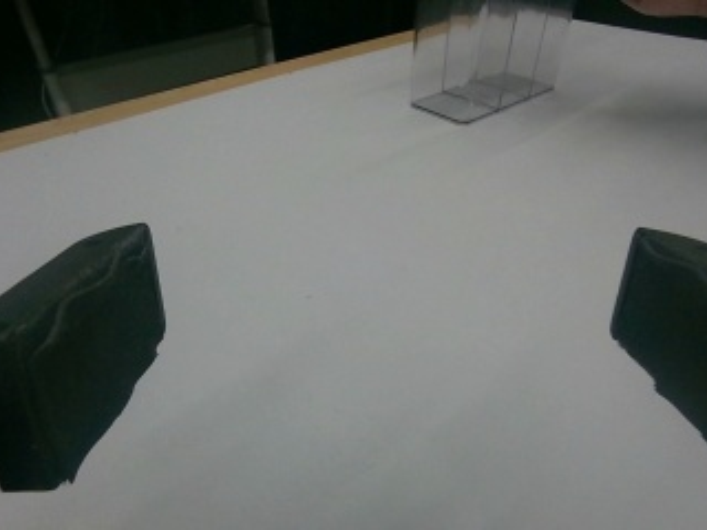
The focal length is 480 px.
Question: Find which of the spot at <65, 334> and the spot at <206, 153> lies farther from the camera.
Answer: I'd go with the spot at <206, 153>.

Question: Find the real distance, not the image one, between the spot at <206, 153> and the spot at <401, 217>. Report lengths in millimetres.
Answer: They're about 153 mm apart.

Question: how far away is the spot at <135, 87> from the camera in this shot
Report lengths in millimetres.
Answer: It's 1676 mm away.

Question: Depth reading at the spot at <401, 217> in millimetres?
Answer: That's 271 mm.

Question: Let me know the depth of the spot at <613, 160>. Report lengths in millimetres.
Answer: Estimated at 324 mm.

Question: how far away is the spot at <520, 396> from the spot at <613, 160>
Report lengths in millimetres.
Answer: They're about 221 mm apart.

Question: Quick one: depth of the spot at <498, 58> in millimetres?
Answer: It's roughly 355 mm from the lens.

